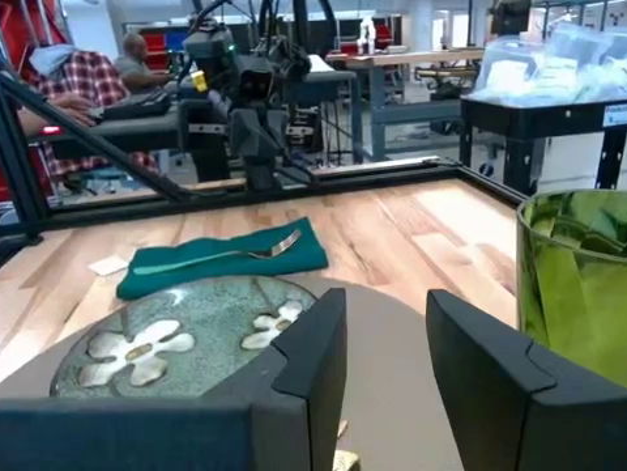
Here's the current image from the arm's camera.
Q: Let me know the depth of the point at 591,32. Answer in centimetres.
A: 125.9 cm
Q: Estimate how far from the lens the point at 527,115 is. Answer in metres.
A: 1.290 m
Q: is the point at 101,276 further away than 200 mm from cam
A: yes
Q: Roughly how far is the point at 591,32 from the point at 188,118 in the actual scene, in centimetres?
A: 134.6 cm
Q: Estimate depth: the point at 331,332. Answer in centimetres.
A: 7.8 cm
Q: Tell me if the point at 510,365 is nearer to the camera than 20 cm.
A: yes
